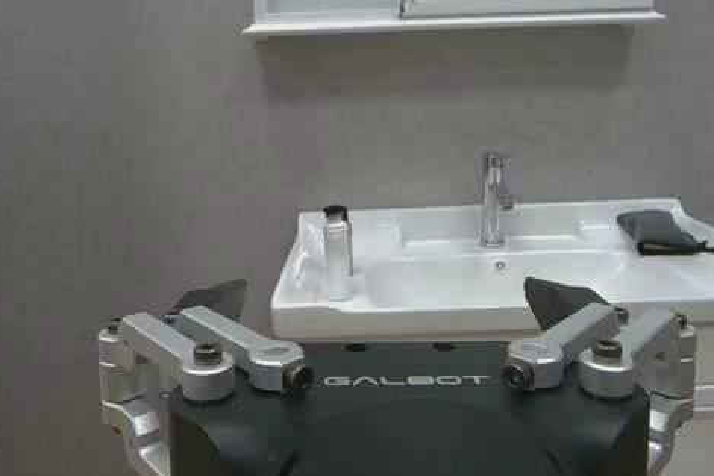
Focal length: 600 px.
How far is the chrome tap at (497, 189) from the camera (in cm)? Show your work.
Real size ≈ 18.9 cm
Endpoints: (495, 248), (499, 154)
Size in the image = √((499 - 495)² + (248 - 154)²) = 94 px
Distance = focal length × real size / size in the image = 600 × 18.9 / 94 = 120.6 cm
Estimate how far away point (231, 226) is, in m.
1.238
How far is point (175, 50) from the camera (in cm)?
119.1
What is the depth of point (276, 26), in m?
1.075
